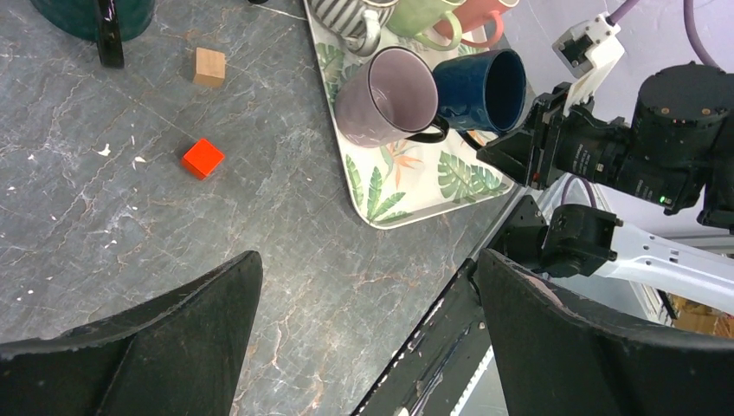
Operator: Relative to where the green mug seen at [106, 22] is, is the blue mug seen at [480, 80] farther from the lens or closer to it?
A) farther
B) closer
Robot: A)
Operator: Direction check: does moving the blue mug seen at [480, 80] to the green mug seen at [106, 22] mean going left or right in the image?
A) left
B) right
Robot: A)
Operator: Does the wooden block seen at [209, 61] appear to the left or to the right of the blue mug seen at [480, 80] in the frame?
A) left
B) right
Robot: A)
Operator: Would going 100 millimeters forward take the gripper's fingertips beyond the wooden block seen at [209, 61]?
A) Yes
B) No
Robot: B)
